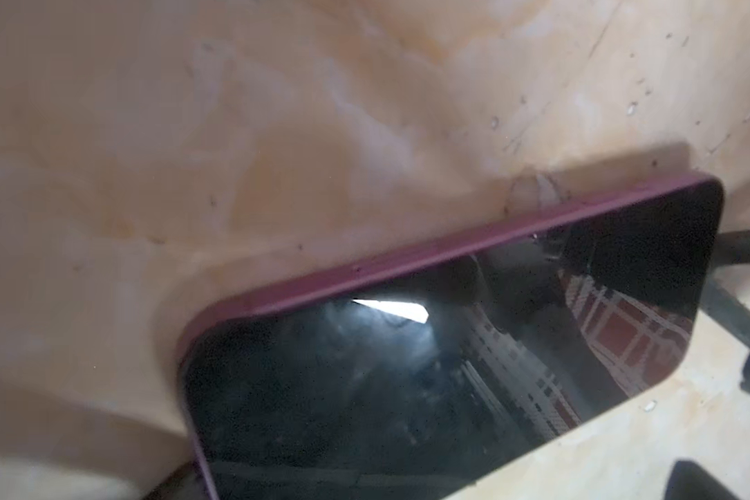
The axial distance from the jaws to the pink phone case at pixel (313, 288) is 13 millimetres.
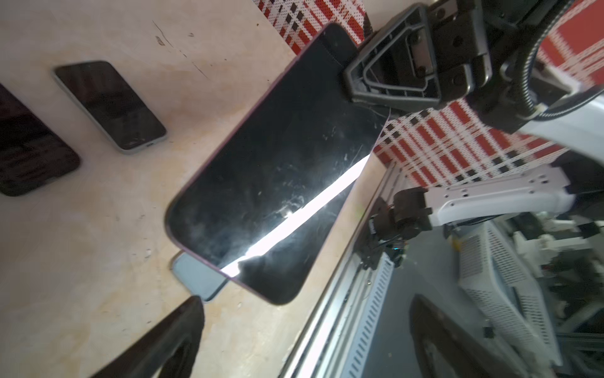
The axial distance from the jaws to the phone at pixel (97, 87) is 291 millimetres.
